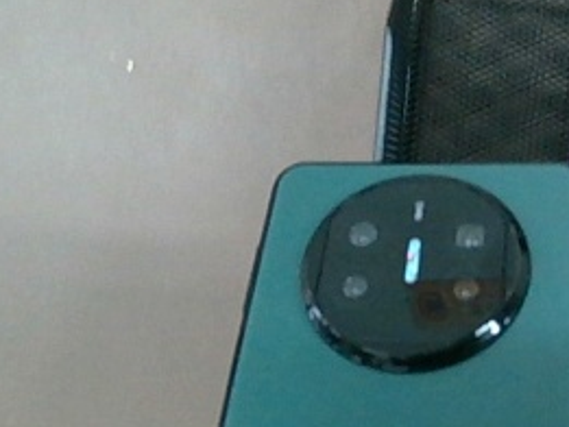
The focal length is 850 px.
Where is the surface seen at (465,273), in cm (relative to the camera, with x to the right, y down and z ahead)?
(3.4, 1.1, 15.7)

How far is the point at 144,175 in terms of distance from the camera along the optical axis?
42.5cm

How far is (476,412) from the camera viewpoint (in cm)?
14.6

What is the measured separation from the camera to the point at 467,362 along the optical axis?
0.496 feet

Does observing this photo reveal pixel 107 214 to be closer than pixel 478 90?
No

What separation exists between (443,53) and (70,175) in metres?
0.19

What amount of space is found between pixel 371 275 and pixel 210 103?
269 mm

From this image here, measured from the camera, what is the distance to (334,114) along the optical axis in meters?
0.41

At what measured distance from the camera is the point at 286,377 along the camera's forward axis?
16.1 centimetres

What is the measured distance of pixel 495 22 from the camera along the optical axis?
1.284 ft

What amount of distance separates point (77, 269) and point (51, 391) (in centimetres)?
6.2

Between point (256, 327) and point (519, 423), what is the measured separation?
55 millimetres

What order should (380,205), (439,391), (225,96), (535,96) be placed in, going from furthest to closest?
(225,96)
(535,96)
(380,205)
(439,391)

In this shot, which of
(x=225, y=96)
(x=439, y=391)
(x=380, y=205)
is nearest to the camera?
(x=439, y=391)

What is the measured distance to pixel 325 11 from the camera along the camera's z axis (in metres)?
0.41

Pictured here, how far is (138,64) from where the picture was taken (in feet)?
1.39

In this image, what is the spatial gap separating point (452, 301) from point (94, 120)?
30.5 centimetres

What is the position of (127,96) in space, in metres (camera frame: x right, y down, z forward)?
(-0.072, -0.054, 0.426)

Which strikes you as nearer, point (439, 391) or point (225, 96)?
point (439, 391)

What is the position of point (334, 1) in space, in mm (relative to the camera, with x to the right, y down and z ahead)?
(25, -99, 408)

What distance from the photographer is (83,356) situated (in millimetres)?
431

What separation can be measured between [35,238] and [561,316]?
330 millimetres
